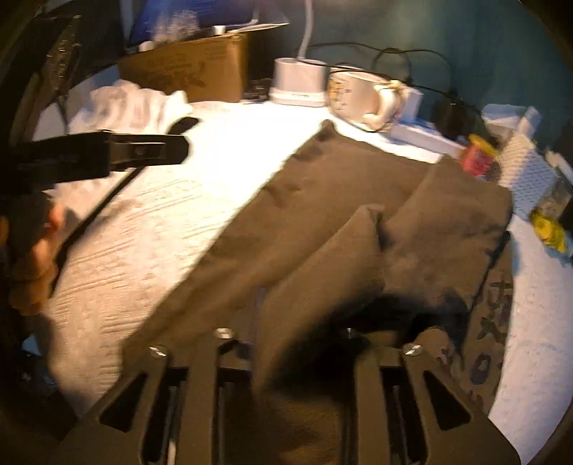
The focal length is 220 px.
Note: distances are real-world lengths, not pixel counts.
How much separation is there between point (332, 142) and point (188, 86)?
10.76 inches

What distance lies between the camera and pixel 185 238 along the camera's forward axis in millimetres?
171

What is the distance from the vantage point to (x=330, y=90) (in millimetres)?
302

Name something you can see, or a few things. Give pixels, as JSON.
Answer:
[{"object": "brown garment", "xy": [322, 279]}]

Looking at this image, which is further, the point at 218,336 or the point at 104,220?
the point at 104,220

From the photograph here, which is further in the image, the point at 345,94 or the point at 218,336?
the point at 345,94

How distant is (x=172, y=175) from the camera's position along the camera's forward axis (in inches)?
8.46

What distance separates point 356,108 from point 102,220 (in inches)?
14.69

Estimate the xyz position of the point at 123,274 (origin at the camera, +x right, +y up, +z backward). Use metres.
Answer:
(-0.133, -0.035, -0.146)

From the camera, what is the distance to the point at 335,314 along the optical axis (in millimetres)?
78

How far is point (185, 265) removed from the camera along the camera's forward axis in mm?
156

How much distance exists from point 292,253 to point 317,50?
398 millimetres

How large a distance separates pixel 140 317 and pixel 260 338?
107 millimetres

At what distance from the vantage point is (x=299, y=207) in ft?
0.552

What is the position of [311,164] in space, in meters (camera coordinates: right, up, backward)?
(0.026, 0.064, -0.201)

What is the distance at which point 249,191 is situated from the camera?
204mm

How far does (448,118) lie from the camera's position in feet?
0.804

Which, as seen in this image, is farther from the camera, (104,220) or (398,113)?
(398,113)
